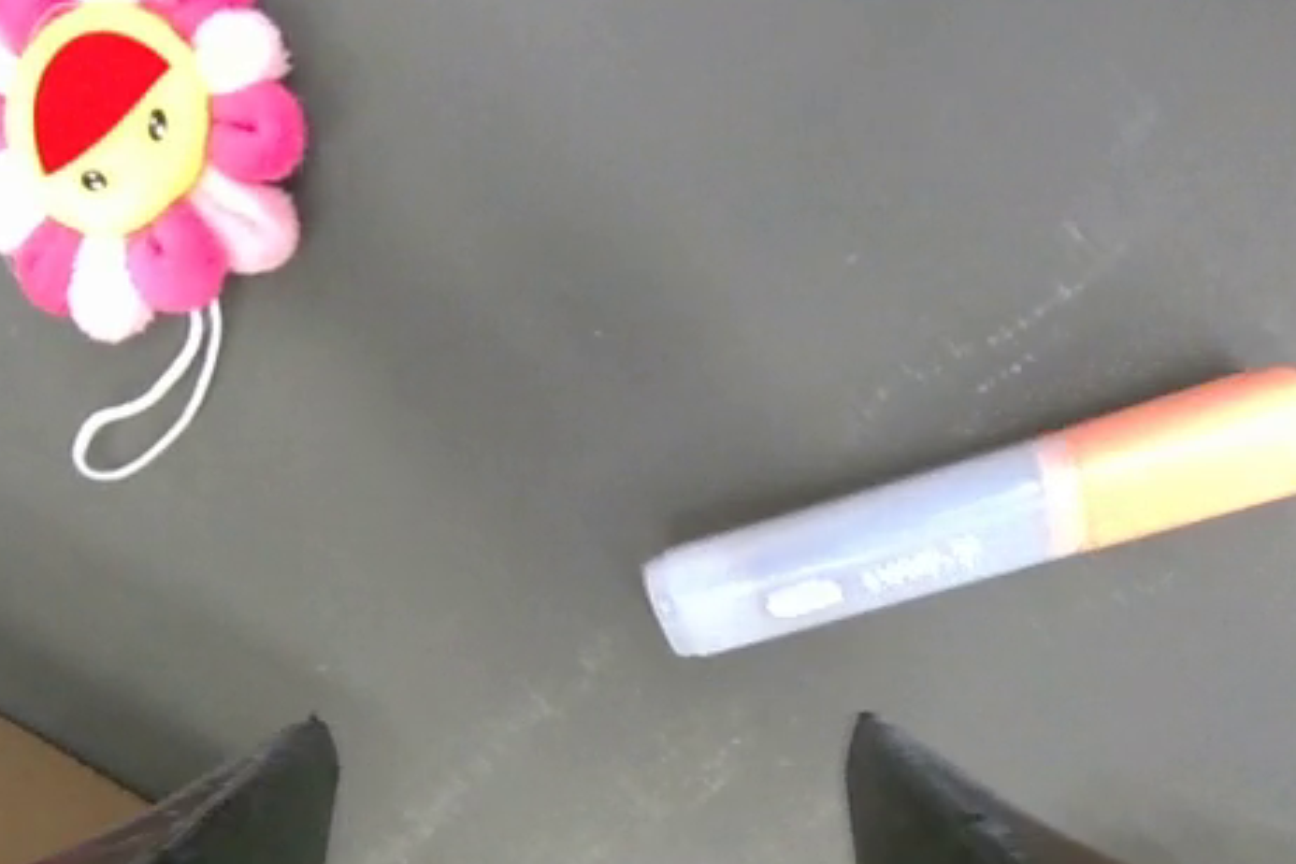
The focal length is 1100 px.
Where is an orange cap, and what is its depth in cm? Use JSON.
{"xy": [1238, 444], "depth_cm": 18.2}
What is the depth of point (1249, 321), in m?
0.194
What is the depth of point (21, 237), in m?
0.202
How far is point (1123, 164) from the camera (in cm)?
19.1
